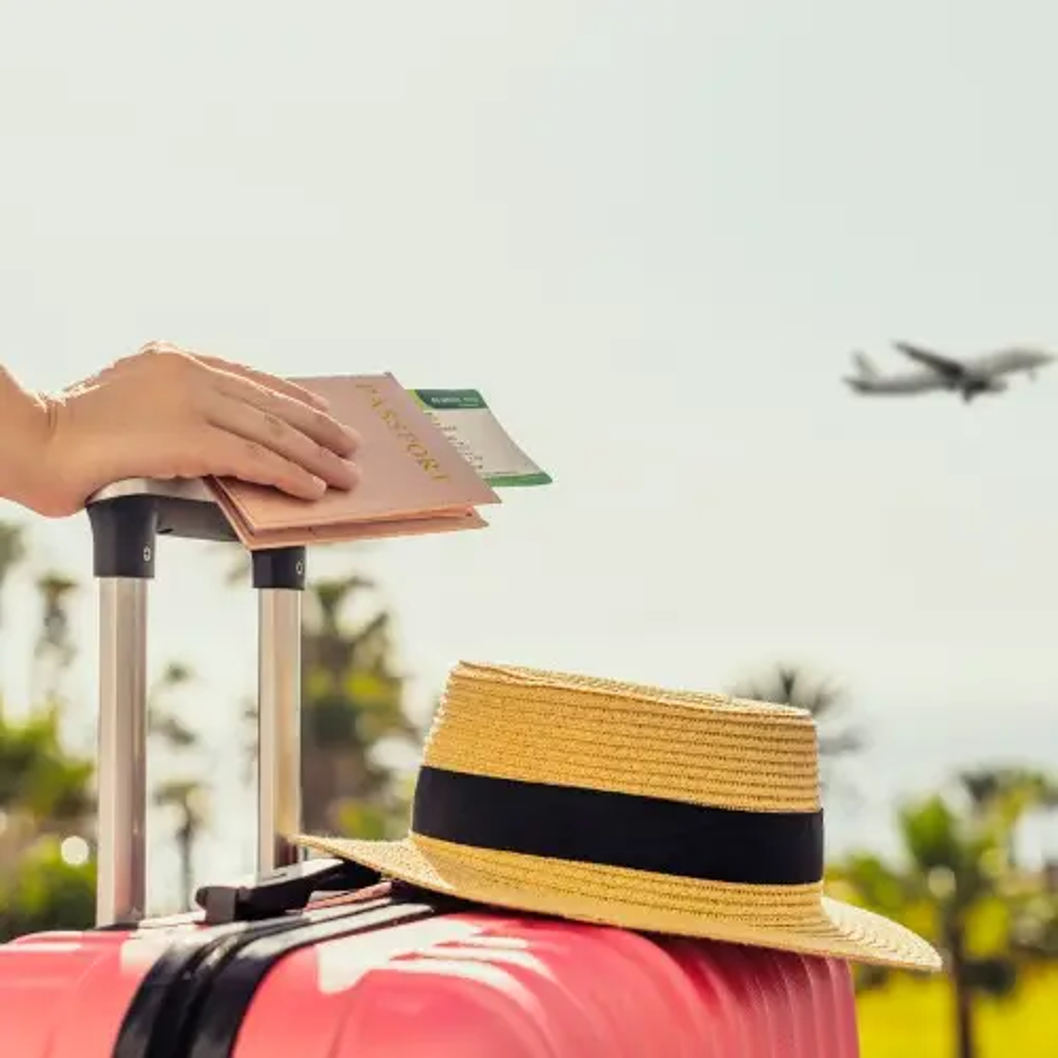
**What's the grasp width for the pink passport cover seen at column 386, row 477?**
About 0.09 m.

**Estimate the physical length of the hat brim seen at column 637, row 900 from the picture.**
About 0.32 m.

**Determine whether the metal handle pole seen at column 121, row 752 is narrower than 0.05 m. Write 1 for yes and 0 for no.**
1

